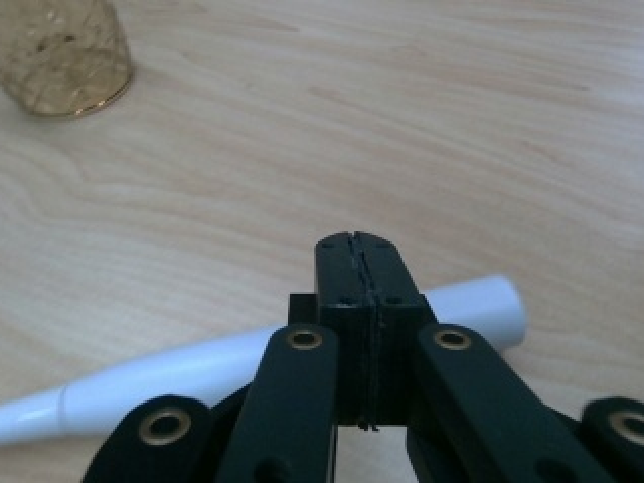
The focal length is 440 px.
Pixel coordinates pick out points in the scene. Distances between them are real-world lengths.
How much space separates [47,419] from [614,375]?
0.188m

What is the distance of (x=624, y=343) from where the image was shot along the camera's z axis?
15.7cm

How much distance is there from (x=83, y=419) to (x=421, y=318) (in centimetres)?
11.8

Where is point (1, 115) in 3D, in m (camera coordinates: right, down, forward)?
(-0.182, -0.071, 0.243)

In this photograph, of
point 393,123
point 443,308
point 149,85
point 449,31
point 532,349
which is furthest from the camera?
point 449,31

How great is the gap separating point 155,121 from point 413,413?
214 mm

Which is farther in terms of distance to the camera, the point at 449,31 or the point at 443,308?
the point at 449,31

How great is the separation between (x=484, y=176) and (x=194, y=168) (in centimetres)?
13.9

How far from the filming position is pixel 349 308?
78mm

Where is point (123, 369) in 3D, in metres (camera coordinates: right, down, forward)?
(-0.066, 0.042, 0.144)

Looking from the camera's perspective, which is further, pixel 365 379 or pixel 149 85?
pixel 149 85

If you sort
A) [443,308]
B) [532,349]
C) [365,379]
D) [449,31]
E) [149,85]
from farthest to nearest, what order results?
[449,31] > [149,85] > [532,349] > [443,308] > [365,379]

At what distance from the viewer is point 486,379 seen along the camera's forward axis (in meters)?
0.062

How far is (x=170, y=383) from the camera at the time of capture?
12.8cm

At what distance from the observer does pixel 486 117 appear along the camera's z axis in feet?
0.748

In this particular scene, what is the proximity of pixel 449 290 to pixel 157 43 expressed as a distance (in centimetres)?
24.8

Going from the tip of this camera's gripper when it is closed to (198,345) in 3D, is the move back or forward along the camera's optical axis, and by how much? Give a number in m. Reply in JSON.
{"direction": "forward", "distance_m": 0.033}

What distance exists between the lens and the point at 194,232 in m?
0.191

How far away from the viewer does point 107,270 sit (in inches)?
7.14

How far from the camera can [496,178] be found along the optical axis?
204 millimetres

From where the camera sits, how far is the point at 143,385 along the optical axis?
0.444 ft

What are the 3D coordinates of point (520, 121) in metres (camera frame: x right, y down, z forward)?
(0.102, -0.062, 0.226)

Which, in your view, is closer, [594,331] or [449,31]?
[594,331]

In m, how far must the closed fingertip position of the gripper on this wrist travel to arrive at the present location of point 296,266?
0.070

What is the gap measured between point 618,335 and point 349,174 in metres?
0.125

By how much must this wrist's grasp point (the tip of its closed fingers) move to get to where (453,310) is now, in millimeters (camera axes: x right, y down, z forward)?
(32, 14, 18)

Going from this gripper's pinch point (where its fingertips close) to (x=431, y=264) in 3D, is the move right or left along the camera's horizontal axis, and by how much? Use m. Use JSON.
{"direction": "right", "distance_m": 0.037}
